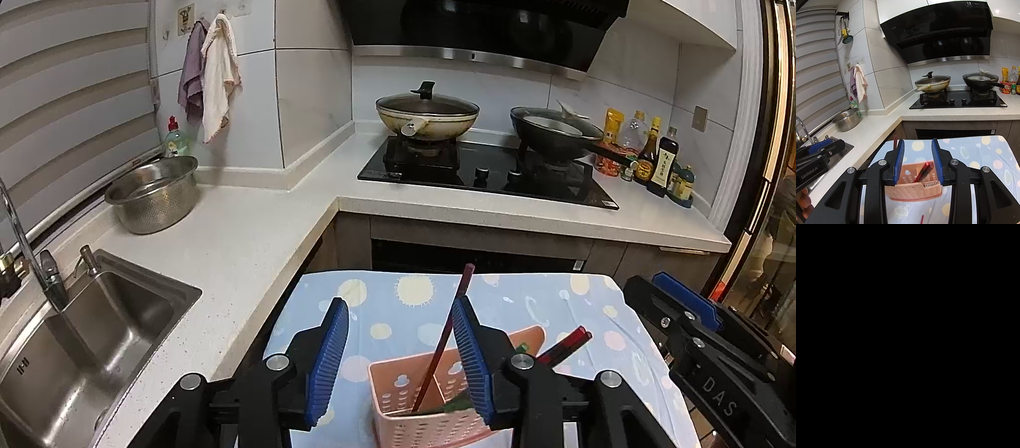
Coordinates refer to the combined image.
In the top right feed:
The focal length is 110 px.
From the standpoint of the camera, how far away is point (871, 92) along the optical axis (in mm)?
823

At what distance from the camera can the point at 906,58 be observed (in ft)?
3.455

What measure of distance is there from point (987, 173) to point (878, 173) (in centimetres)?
8.1

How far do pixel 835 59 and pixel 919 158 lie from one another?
116.6cm

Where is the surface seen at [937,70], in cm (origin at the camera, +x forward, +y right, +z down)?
(106.9, 31.5, -45.8)

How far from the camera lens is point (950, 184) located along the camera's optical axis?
0.061 m

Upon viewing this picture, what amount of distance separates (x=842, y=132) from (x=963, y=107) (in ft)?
3.139

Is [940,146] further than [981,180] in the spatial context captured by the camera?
Yes

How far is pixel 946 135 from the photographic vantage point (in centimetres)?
70.4

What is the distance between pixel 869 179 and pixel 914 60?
1163 millimetres

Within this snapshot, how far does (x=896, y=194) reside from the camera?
248 millimetres

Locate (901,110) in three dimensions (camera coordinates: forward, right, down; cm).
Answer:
(87.1, -5.5, -1.2)

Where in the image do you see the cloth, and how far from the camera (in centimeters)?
(968, 151), 38.9 centimeters

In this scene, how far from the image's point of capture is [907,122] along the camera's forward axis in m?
0.792

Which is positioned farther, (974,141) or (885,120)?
(885,120)

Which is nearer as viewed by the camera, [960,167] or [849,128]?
[960,167]

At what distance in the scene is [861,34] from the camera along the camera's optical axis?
620 millimetres

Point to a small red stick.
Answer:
(922, 219)

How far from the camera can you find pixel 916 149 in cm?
49.0
